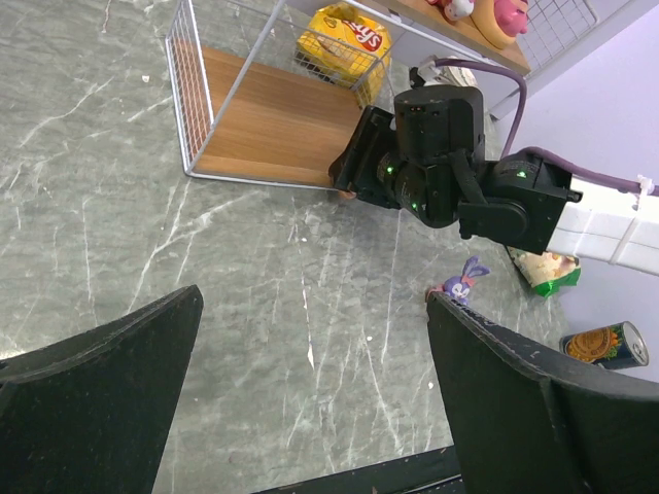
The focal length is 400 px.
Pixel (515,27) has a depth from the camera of 0.352 meters.
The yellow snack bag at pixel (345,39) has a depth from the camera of 0.630 meters.
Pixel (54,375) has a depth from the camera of 0.072 meters.
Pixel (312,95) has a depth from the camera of 0.593 meters.
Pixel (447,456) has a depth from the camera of 0.483 meters.
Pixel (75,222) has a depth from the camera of 0.352 meters.
